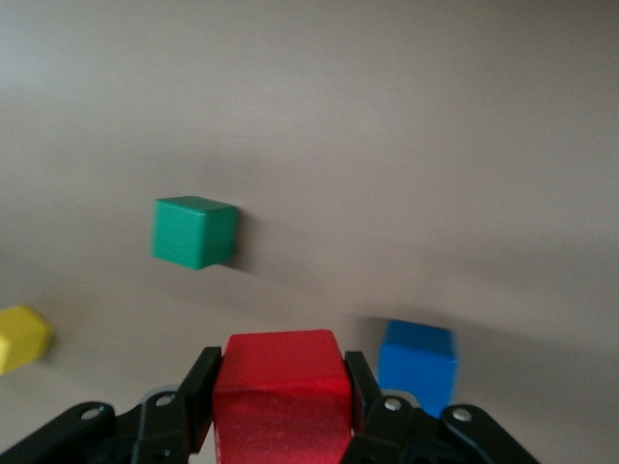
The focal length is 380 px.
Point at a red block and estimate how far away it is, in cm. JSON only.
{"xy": [282, 400], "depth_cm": 13.9}
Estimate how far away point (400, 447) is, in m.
0.095
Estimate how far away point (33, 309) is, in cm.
44.4
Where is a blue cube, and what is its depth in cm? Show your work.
Position in the image: (418, 362)
Edge pixels: (380, 362), (455, 375)
Size in the image = √((455 - 380)² + (375 - 362)²) = 76 px
Actual size ≈ 4.9 cm
Distance = focal length × actual size / size in the image = 380 × 4.9 / 76 = 24.5 cm
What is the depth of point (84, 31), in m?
0.360
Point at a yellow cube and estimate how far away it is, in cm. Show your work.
Position in the image: (24, 333)
Edge pixels: (26, 306), (26, 362)
Size in the image = 362 - 306 = 56 px
Actual size ≈ 6.5 cm
Distance = focal length × actual size / size in the image = 380 × 6.5 / 56 = 44.1 cm
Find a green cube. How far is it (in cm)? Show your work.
Position in the image: (194, 227)
Edge pixels: (153, 229), (234, 235)
Size in the image = √((234 - 153)² + (235 - 229)²) = 81 px
Actual size ≈ 6.7 cm
Distance = focal length × actual size / size in the image = 380 × 6.7 / 81 = 31.4 cm
